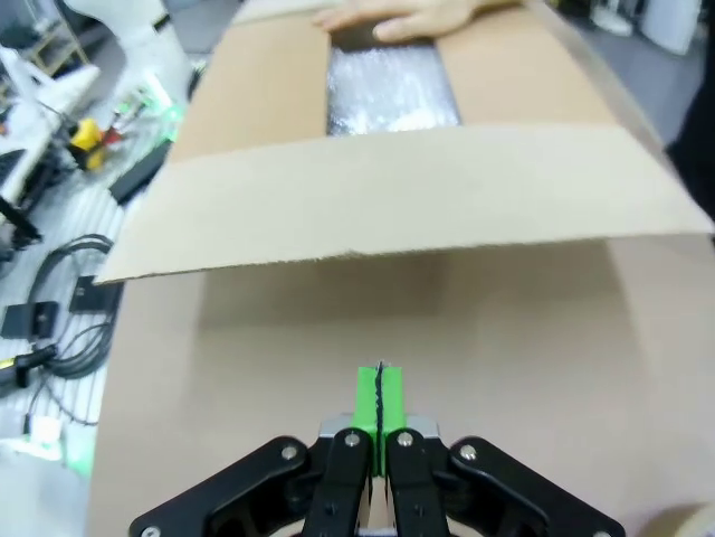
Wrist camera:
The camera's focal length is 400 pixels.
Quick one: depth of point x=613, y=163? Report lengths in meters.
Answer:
0.214 meters
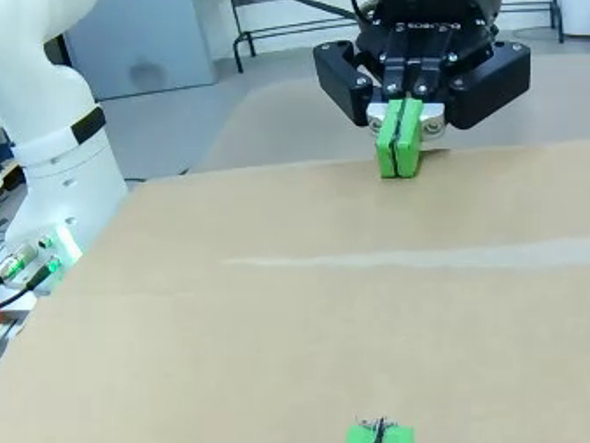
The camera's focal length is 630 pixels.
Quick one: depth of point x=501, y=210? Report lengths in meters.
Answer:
0.258 meters
